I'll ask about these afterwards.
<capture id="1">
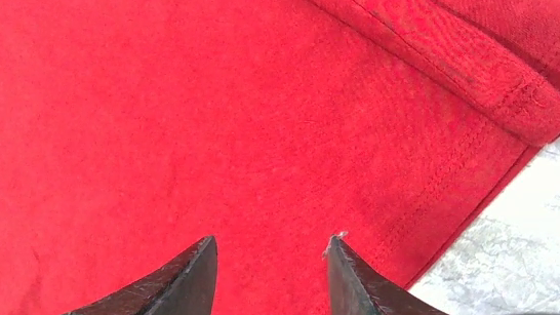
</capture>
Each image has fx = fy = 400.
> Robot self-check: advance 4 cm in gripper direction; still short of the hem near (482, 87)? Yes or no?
yes
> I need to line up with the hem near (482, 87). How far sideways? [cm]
right: 9.3 cm
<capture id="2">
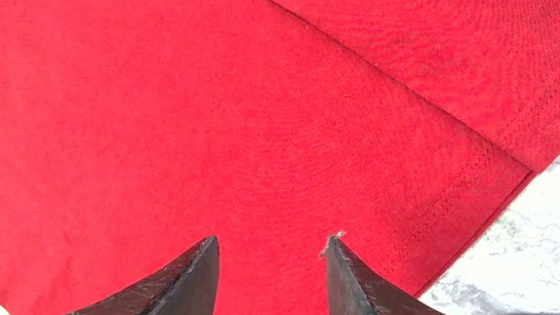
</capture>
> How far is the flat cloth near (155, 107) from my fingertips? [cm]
15.5 cm
